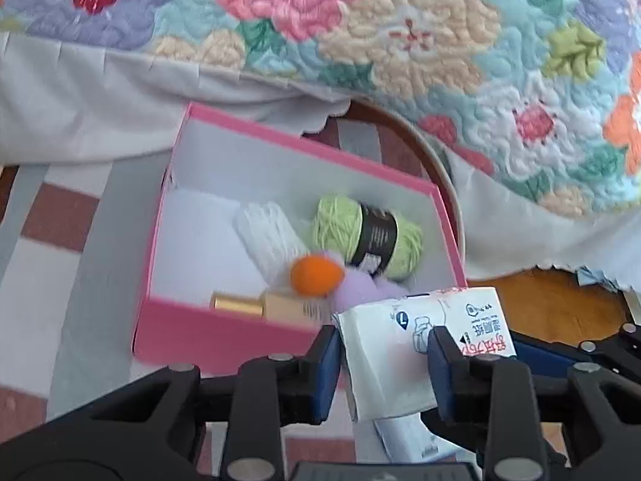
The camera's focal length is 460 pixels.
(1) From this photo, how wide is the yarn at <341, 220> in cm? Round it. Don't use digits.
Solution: Six centimetres
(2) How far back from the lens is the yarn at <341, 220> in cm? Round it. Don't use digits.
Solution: Forty-five centimetres
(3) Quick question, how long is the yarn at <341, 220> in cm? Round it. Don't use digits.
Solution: Twelve centimetres
